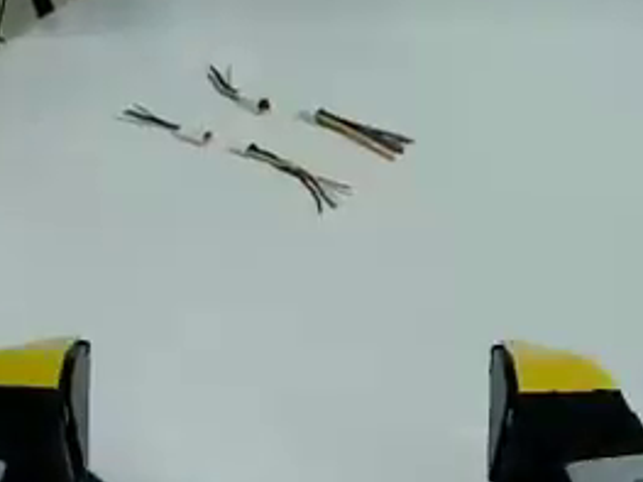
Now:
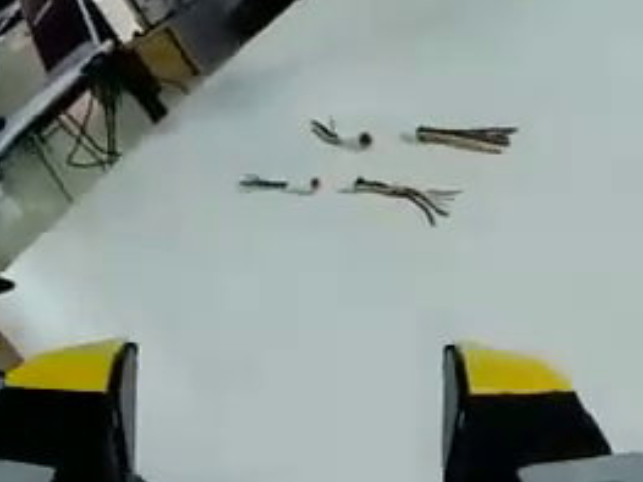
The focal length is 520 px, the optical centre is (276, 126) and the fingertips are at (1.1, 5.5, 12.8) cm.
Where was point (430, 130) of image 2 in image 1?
[330, 115]
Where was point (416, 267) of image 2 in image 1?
[301, 252]
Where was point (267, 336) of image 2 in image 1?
[145, 286]
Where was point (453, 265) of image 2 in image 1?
[339, 258]
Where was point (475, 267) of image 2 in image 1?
[361, 265]
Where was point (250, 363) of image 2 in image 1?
[127, 311]
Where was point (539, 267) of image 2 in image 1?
[417, 282]
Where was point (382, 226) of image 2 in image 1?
[268, 199]
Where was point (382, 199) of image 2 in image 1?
[272, 171]
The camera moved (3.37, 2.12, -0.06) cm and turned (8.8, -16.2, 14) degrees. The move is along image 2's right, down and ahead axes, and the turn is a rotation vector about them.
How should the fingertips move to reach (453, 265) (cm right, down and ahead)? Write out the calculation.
Same point in image 1: (339, 258)
Lens distortion: too large to triangulate
Depth by eye ≈ 21.1 cm
Right of the camera ≈ 7.7 cm
Down from the camera ≈ 6.0 cm
Offset = (right, down, depth) − fingertips = (7.7, 6.0, 21.1) − (1.1, 5.5, 12.8) = (6.6, 0.5, 8.3) cm
Between the fingers? no
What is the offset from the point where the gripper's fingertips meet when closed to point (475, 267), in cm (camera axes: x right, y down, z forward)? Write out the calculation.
Same point in image 1: (361, 265)
Lens distortion: too large to triangulate
Depth by eye ≈ 20.2 cm
Right of the camera ≈ 8.4 cm
Down from the camera ≈ 5.9 cm
Offset = (right, down, depth) − fingertips = (8.4, 5.9, 20.2) − (1.1, 5.5, 12.8) = (7.3, 0.4, 7.4) cm
Between the fingers? no
